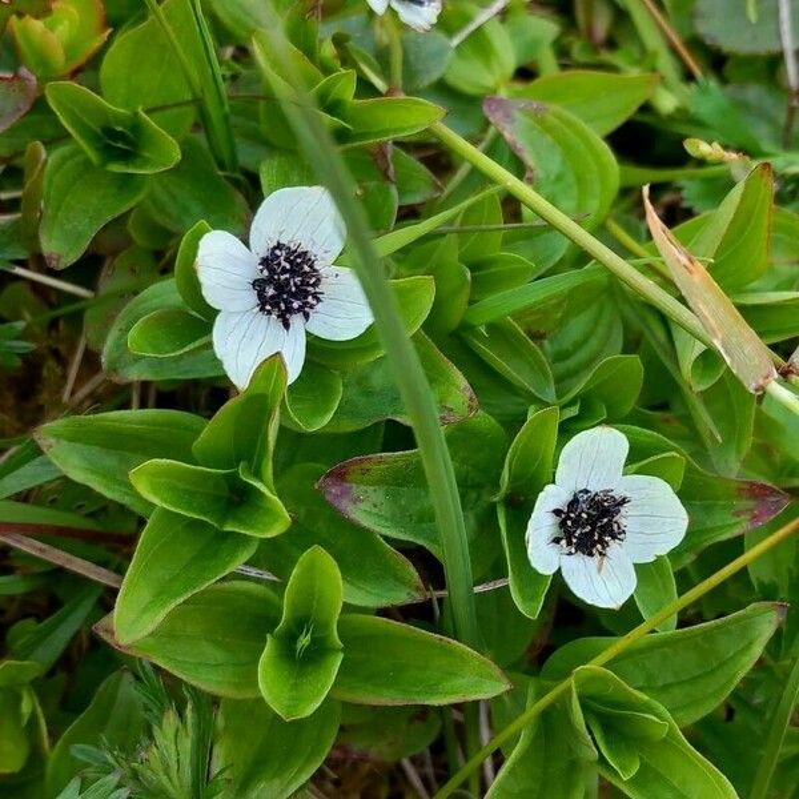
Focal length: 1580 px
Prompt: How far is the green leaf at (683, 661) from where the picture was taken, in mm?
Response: About 164 mm from the camera.

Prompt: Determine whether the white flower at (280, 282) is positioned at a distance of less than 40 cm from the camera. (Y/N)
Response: Y.

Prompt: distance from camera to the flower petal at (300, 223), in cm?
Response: It's about 16.2 cm away.

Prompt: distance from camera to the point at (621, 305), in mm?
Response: Its depth is about 182 mm.

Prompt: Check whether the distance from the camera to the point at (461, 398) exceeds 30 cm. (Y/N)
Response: N.

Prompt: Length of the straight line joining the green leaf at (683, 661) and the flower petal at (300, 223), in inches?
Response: 2.4 in or so.

